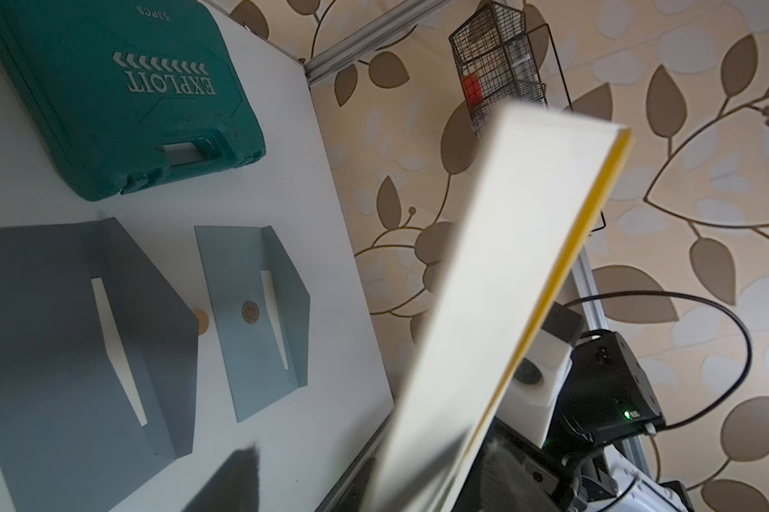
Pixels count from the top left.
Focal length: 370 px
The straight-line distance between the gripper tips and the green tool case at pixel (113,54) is 40.6 cm.
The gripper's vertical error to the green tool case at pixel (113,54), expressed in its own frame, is 9.2 cm up.
